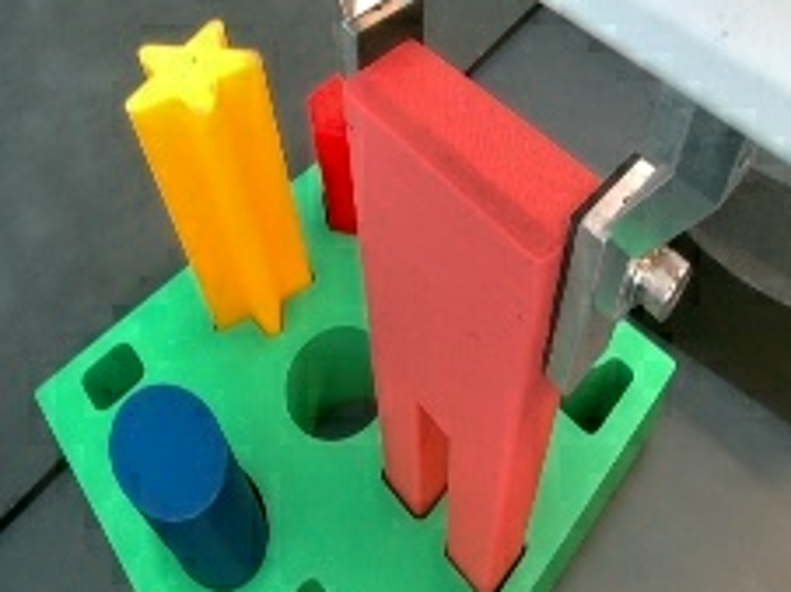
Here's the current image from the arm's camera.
If this photo were mirrored left to right, would the yellow star peg end up on the left half? No.
Which appears later when sweeping across the photo from right to left, the yellow star peg or the red block at (x=463, y=208)? The yellow star peg.
Does the red block at (x=463, y=208) fail to be nearer the camera than the blue cylinder at (x=169, y=453)? No.
Suppose a radar at the camera lens pinged once. Would the echo off the red block at (x=463, y=208) arrive before the echo off the yellow star peg? Yes.
Suppose an object were set at the exact midpoint of the blue cylinder at (x=169, y=453) and the red block at (x=463, y=208). Would it show up left of the blue cylinder at (x=169, y=453) in the image? No.
